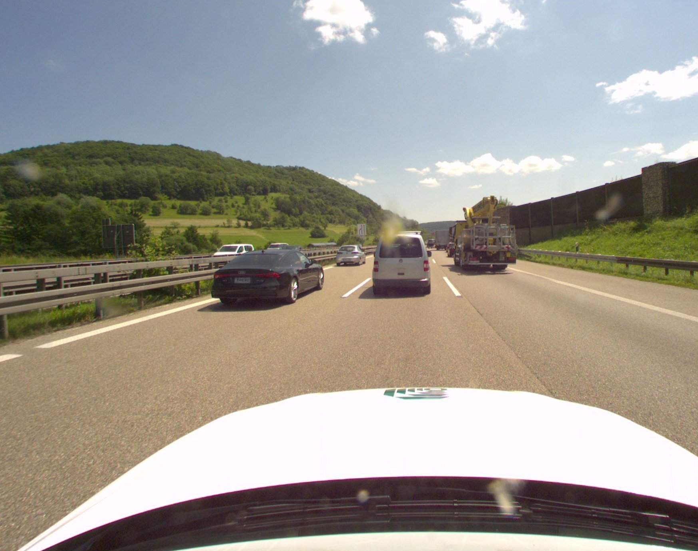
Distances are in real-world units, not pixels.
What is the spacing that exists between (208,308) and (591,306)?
9.12 metres

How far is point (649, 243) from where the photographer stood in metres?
18.6

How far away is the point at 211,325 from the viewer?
318 inches

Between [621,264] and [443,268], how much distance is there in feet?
31.2

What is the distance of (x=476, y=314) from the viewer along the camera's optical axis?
793 centimetres

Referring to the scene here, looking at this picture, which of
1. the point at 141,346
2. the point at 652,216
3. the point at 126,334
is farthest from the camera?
the point at 652,216

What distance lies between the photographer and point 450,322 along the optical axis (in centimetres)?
724

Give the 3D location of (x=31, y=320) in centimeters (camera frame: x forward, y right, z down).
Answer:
(896, -616, 82)

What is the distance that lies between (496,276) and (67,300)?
46.5ft

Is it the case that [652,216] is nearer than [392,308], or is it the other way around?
[392,308]

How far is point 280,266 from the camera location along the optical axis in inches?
394

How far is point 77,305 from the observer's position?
36.6 feet

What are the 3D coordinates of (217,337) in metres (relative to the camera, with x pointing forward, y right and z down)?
(7.14, -2.13, 1.00)

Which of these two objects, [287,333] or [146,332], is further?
[146,332]

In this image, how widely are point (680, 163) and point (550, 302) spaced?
61.4 ft

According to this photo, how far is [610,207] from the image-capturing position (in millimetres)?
26881

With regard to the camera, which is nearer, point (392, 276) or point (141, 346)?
point (141, 346)

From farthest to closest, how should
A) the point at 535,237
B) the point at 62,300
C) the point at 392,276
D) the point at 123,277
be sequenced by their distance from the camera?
the point at 535,237 → the point at 123,277 → the point at 392,276 → the point at 62,300

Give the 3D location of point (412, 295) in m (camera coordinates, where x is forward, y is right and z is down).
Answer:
(11.34, 1.95, 0.58)

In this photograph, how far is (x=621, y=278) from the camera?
13.7 metres

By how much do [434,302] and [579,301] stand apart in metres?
3.62

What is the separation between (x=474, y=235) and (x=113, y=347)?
16955mm

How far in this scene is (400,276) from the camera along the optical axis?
1083 cm
